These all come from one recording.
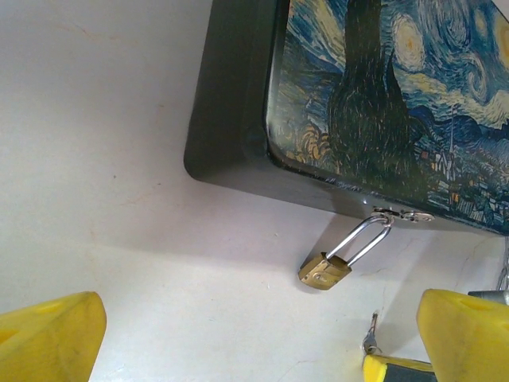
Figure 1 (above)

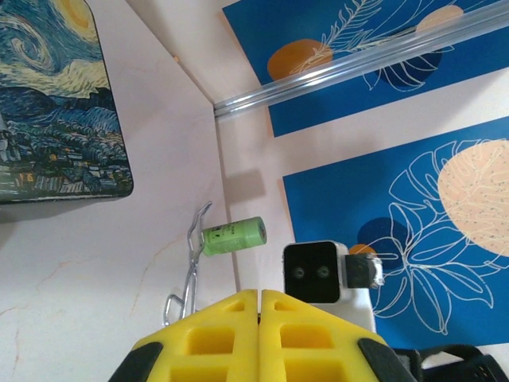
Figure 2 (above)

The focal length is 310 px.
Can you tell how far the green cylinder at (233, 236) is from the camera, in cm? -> 52.9 centimeters.
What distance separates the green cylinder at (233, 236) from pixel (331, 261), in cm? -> 33.9 centimeters.
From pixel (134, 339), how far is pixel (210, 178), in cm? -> 37.7 centimeters.
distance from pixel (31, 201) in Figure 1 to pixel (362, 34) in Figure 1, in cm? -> 17.5 centimeters.
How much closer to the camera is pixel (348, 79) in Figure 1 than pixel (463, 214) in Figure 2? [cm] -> 48.5 centimeters.
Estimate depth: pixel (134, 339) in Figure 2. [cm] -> 33.8 centimeters.
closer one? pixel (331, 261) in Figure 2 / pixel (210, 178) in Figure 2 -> Pixel (331, 261) in Figure 2.
